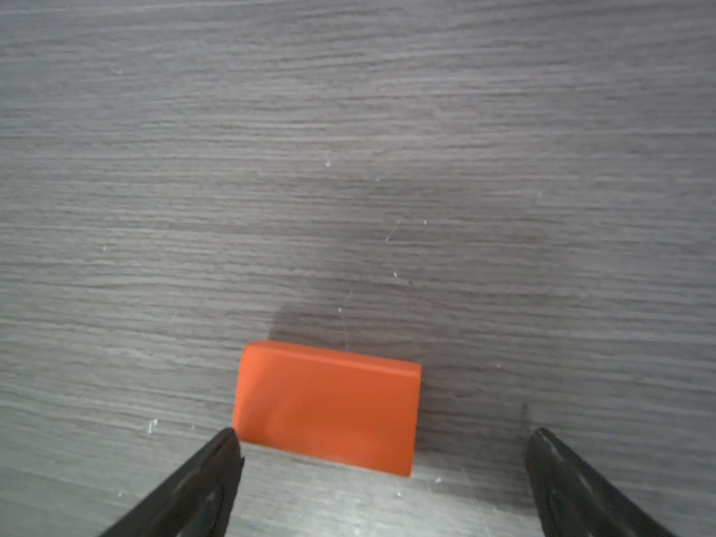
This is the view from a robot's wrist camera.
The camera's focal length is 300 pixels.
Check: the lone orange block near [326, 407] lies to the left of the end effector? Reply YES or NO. YES.
